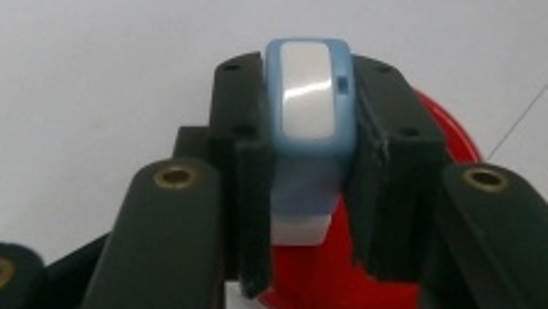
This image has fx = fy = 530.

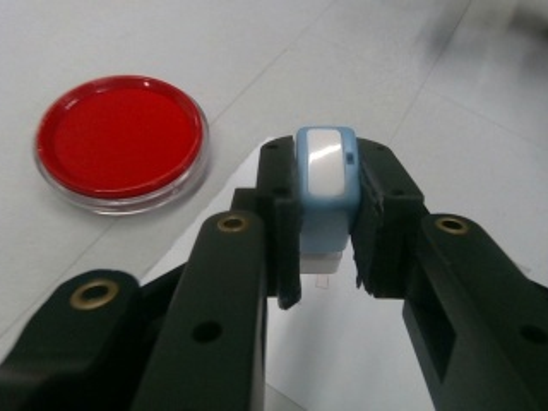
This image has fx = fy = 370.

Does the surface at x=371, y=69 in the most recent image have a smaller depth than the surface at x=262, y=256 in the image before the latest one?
No.
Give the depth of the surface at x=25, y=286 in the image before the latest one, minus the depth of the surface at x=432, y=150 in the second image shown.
-16.0 centimeters.
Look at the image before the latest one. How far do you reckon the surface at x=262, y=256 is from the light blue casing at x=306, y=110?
2.8 centimeters.
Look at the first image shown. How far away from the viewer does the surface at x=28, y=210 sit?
14.7 centimeters.
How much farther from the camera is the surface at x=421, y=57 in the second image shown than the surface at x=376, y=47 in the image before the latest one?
8.4 centimeters.
